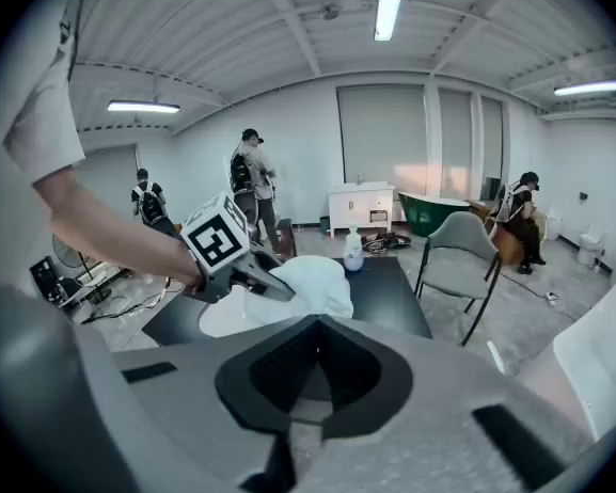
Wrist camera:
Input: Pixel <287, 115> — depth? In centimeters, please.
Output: About 246.6 cm.
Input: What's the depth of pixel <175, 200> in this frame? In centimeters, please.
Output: About 392.5 cm.
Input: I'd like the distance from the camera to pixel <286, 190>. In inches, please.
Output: About 121.6 in.
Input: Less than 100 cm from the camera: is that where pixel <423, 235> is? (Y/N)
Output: N.
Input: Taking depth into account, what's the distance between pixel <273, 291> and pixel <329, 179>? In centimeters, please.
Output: About 291.9 cm.
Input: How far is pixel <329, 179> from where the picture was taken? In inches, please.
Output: About 111.1 in.
